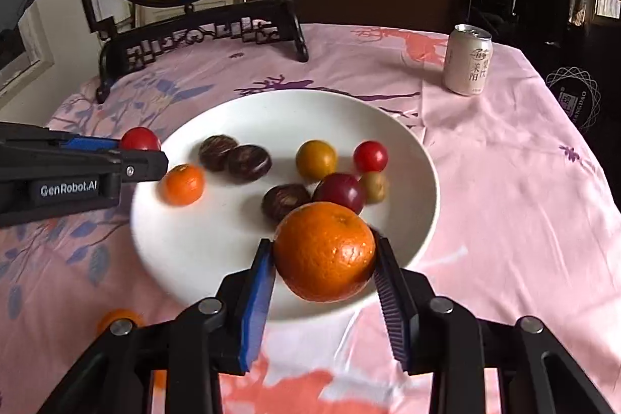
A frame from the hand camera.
Operator: Does the width of the mandarin at (324, 248) exceed 2 cm? True or false?
Robot: True
Operator: I want to know how far the white oval plate at (198, 244) is from the camera. Answer in a sentence.
Robot: Measured from the camera, the white oval plate at (198, 244) is 23.0 cm away.
Operator: Which is nearest the camera out of the tomato at (371, 157) and the mandarin at (324, 248)? Answer in a sentence.
Robot: Measured from the camera, the closer of the tomato at (371, 157) and the mandarin at (324, 248) is the mandarin.
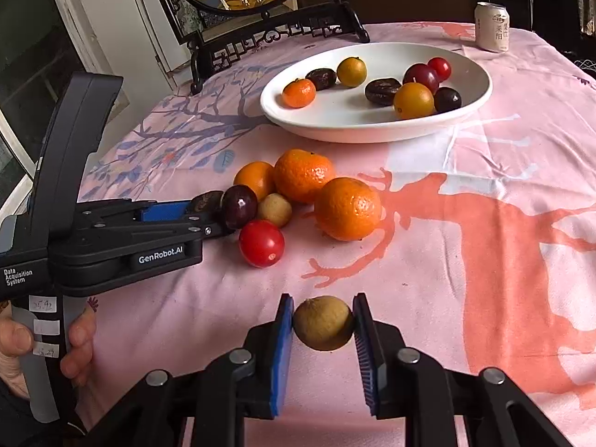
Operator: Does the width of the red tomato at (261, 240) exceed 7 cm? True or false?
Robot: False
Operator: I want to know how far the dark wrinkled fruit at (381, 90) is from the camera. Answer in a sentence.
Robot: Measured from the camera, the dark wrinkled fruit at (381, 90) is 25.8 cm away.
Operator: Which is nearest the camera out of the plate at (341, 115) and the red tomato at (261, 240)? Answer in a sentence.
Robot: Measured from the camera, the closer of the plate at (341, 115) and the red tomato at (261, 240) is the red tomato.
